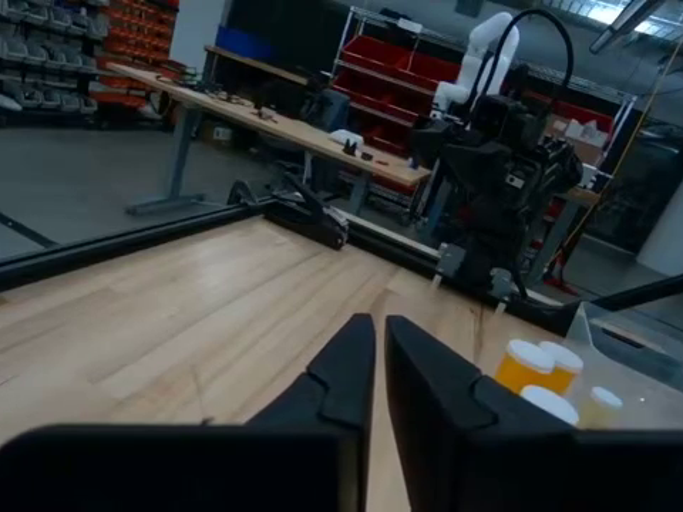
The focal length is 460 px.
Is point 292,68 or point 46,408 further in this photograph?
point 292,68

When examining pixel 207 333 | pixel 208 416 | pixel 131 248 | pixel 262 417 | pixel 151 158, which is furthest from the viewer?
pixel 151 158

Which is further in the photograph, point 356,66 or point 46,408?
point 356,66

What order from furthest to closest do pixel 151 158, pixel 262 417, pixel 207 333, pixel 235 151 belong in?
pixel 235 151, pixel 151 158, pixel 207 333, pixel 262 417

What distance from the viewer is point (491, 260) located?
73.1 centimetres

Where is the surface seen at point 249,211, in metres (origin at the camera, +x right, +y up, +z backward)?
(-0.147, 0.072, -0.739)

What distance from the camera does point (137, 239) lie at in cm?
51.3

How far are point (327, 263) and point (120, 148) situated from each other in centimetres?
369.5

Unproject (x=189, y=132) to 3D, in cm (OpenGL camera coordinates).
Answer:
(-94.8, 77.0, -288.1)

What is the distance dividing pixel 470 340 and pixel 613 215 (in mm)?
4941

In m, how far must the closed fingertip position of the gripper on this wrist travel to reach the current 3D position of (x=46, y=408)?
0.28

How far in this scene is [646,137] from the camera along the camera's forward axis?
453.5 centimetres

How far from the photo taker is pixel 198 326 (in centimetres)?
42.4

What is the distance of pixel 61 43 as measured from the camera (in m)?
3.59

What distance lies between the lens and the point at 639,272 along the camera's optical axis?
14.845ft

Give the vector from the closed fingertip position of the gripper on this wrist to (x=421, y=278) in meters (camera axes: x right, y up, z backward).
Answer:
(0.121, -0.016, -0.646)

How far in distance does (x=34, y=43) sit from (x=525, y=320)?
411.4 cm

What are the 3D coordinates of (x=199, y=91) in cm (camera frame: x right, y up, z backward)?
(-81.3, 94.3, -264.2)

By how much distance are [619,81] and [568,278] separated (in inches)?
89.43

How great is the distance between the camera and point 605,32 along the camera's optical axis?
14.419 feet

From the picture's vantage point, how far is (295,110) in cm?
329.8

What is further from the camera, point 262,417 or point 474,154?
point 474,154

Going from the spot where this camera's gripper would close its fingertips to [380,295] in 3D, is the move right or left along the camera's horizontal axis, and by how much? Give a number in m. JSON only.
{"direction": "right", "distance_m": 0.043}

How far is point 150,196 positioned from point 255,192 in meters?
2.47

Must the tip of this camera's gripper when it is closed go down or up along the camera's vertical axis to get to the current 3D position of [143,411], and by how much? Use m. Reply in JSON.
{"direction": "down", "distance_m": 0.086}

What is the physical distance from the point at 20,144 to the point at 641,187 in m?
5.43

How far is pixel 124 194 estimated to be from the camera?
9.560 ft
